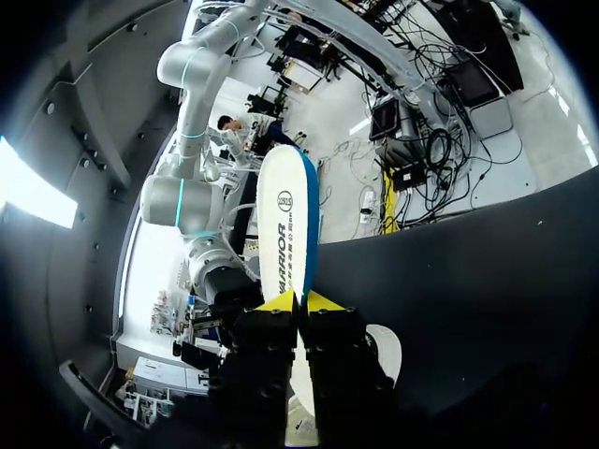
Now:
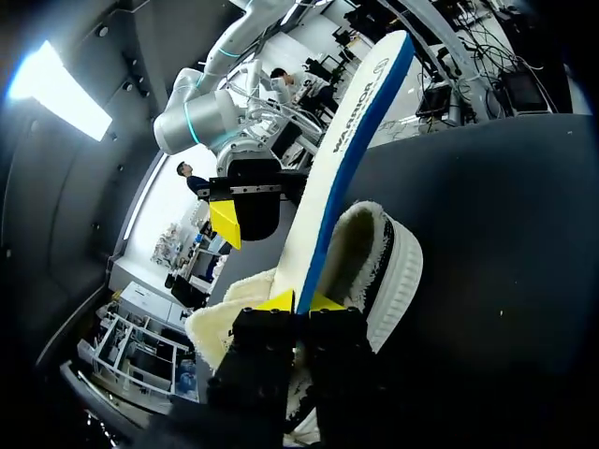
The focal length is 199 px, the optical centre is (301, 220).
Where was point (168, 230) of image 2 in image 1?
[159, 299]
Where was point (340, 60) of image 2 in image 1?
[279, 87]
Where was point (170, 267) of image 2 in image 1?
[172, 334]
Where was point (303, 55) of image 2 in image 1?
[243, 92]
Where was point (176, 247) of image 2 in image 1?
[172, 313]
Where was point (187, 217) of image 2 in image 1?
[173, 281]
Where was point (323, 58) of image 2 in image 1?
[263, 90]
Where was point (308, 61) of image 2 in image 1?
[249, 97]
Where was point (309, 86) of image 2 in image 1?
[257, 128]
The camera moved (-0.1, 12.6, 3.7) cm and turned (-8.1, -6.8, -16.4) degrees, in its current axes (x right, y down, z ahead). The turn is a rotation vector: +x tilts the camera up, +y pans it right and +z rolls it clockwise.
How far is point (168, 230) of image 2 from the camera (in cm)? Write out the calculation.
Match in image 1: (159, 299)
Lens distortion: too large to triangulate
Estimated depth ~ 372.2 cm
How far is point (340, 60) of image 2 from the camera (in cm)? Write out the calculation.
Match in image 1: (279, 87)
Lens distortion: too large to triangulate
Estimated depth ~ 453.5 cm
